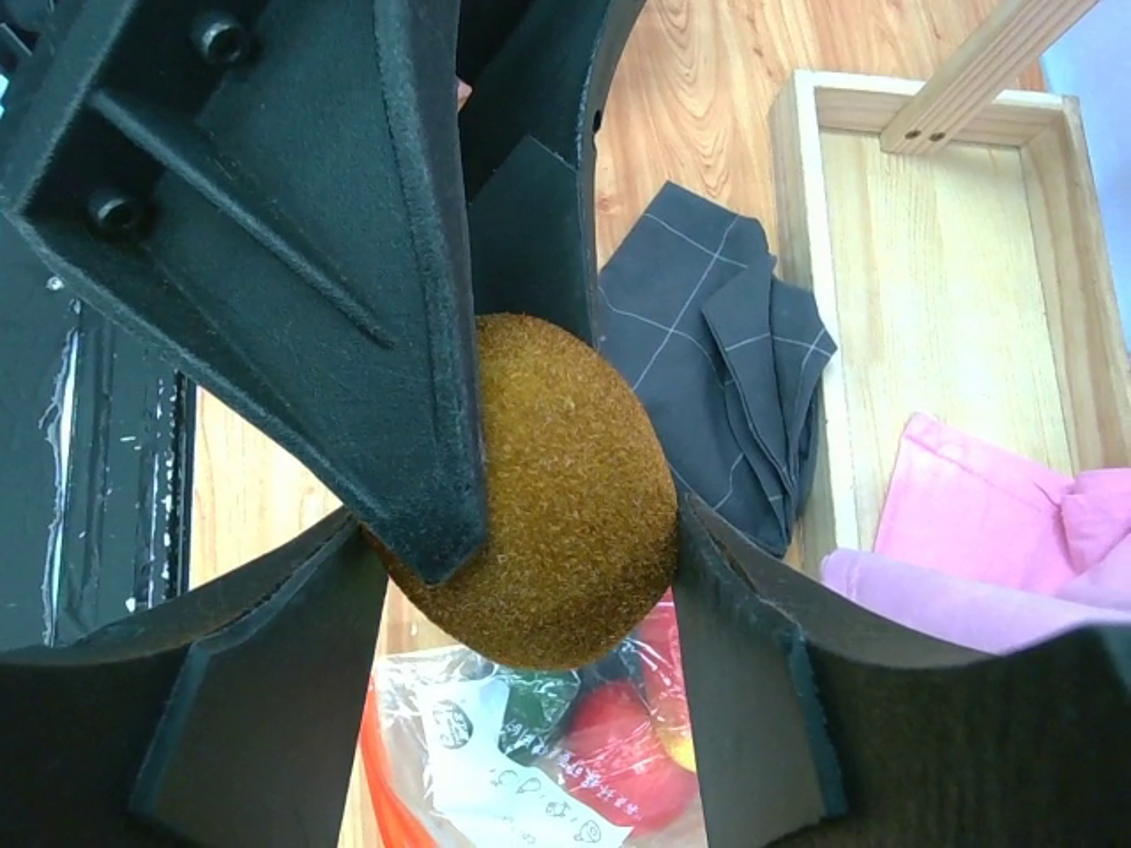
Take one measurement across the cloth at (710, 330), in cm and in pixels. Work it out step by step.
Actual span ≈ 23.8 cm
Edge pixels: (643, 214), (806, 496)
Span in the image = √((806 - 643)² + (496 - 214)²) = 326 px
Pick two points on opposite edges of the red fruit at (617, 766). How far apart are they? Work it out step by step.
Actual span ≈ 4.9 cm
Edge pixels: (574, 796), (659, 738)
Span in the image = √((659 - 574)² + (796 - 738)²) = 103 px
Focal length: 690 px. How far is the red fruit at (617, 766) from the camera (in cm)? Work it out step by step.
Depth = focal length · actual span / span in the image = 690 · 4.9 / 103 = 32.8 cm
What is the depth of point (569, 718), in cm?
33.6
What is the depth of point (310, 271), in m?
0.10
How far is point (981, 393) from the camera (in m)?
0.52
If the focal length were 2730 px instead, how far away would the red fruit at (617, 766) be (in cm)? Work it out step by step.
Depth = focal length · actual span / span in the image = 2730 · 4.9 / 103 = 129.9 cm
